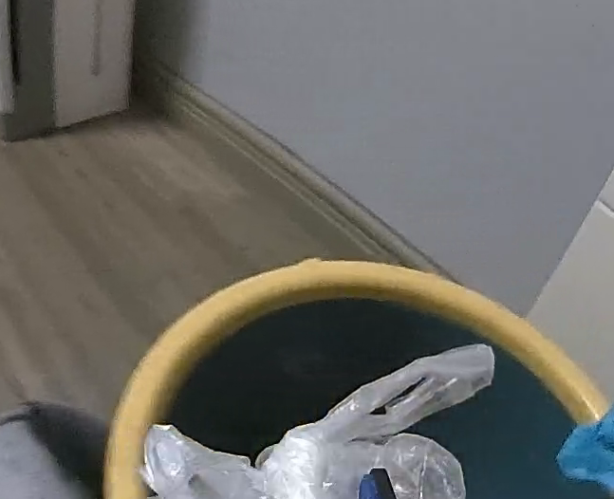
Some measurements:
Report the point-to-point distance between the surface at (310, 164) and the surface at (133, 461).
0.604 m

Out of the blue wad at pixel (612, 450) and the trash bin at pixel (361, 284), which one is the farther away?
the trash bin

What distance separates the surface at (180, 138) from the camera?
0.924 m

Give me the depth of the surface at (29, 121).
0.850 m

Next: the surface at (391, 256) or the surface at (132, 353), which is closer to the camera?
the surface at (132, 353)

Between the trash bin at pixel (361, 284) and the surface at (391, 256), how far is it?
0.388 m

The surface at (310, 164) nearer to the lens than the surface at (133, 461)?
no

